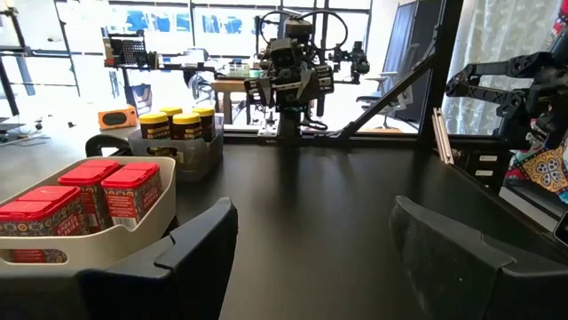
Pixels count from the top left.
- left-right and up-down from the gripper axis to the white tray located at [95, 250]: left by 187 millimetres, down by 109 millimetres
- remaining stroke from the fingertips to the white tray located at [95, 250]: 123 millimetres
- the red box located at [133, 186] distance along gripper axis: 214 millimetres
